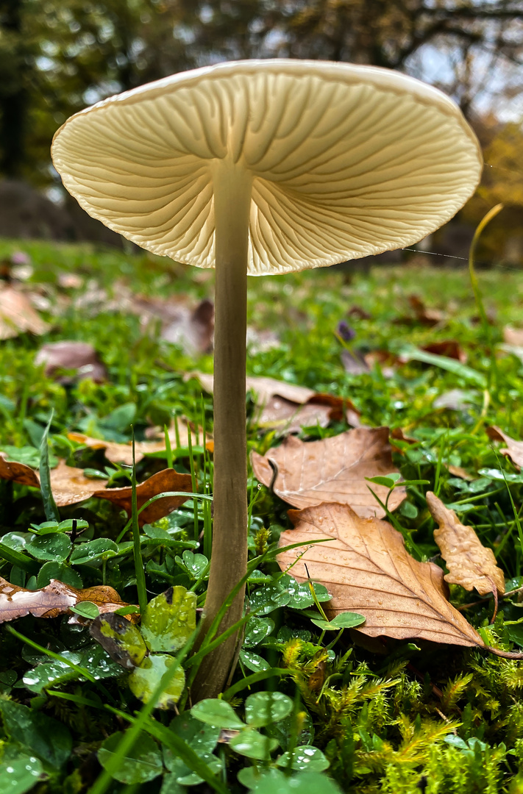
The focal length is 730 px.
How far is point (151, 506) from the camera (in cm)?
16.6
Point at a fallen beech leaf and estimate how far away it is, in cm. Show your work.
Pixel: (373, 576)
Endpoints: (288, 514), (482, 647)
Apparent span = √((482 − 288)² + (647 − 514)²) = 235 px
Actual span ≈ 4.9 cm
Depth = focal length × actual span / apparent span = 730 × 4.9 / 235 = 15.2 cm
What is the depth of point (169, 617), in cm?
13.0
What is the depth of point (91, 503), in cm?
17.6
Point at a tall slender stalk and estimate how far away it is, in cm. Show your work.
Pixel: (227, 415)
Endpoints: (211, 696), (235, 165)
Apparent span = √((235 − 211)² + (696 − 165)²) = 532 px
Actual span ≈ 10.2 cm
Depth = focal length × actual span / apparent span = 730 × 10.2 / 532 = 14.0 cm
